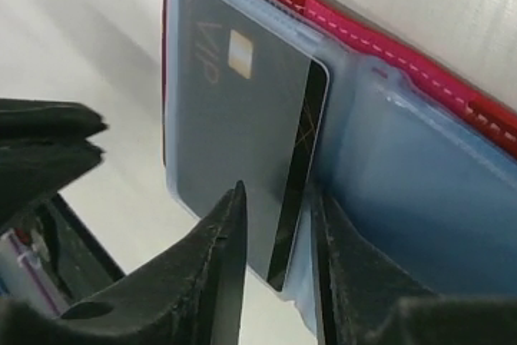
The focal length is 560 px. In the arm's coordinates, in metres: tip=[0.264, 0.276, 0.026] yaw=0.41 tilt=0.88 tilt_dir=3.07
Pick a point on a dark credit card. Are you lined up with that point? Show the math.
Dark credit card: pixel (251, 95)
Where the gripper would land if it went straight down: (289, 195)
Offset right in the picture ≈ -0.013 m
Offset up in the picture ≈ 0.025 m
Picture right, in the arm's axes = (cos(yaw), sin(yaw)) = (cos(0.41), sin(0.41)) = (0.917, 0.399)
Picture up, in the arm's axes = (-sin(yaw), cos(yaw)) = (-0.399, 0.917)
Move = offset right × picture right + offset up × picture up = -0.013 × (0.917, 0.399) + 0.025 × (-0.399, 0.917) = (-0.022, 0.018) m
Target = tip + move = (0.264, 0.276) + (-0.022, 0.018) = (0.242, 0.294) m
Length of the move = √((-0.022)² + 0.018²) = 0.028 m
Lined up (within 0.02 m)? 0.028 ≥ 0.02, so no
